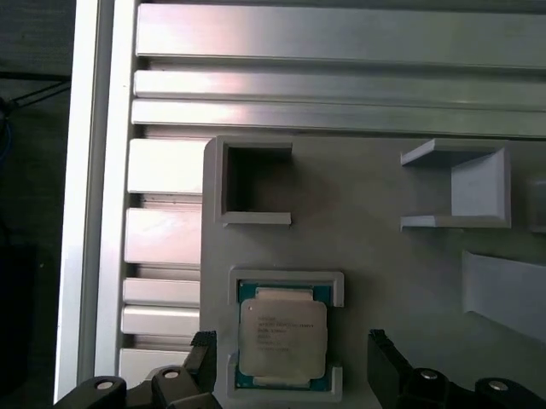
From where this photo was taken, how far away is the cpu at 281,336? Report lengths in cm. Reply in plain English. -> Looking through the camera, the cpu at 281,336 is about 16.5 centimetres away.
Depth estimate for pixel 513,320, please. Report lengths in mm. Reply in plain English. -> In camera coordinates, pixel 513,320 has a depth of 145 millimetres.
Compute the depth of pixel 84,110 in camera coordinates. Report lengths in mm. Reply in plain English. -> The distance between the lens and pixel 84,110 is 193 millimetres.
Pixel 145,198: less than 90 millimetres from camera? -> No
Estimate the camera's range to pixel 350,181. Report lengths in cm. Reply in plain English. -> From the lens, pixel 350,181 is about 18.3 centimetres away.
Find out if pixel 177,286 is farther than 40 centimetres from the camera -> No
